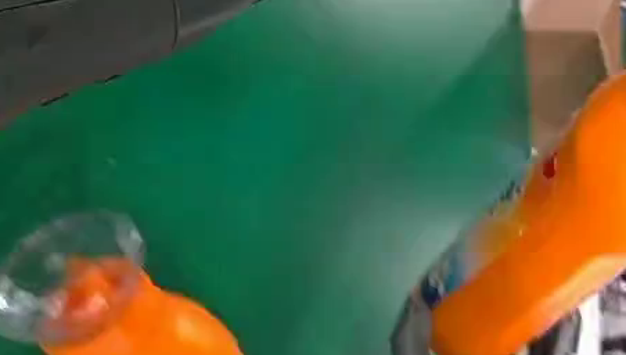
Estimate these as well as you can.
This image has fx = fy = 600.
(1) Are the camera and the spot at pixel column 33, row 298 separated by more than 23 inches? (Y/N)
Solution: N
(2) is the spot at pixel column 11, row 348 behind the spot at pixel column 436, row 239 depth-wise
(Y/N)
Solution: N
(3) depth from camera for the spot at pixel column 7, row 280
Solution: Seen from the camera, the spot at pixel column 7, row 280 lies at a depth of 10 inches.
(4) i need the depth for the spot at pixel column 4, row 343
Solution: The spot at pixel column 4, row 343 lies at roughly 11 inches from the camera.
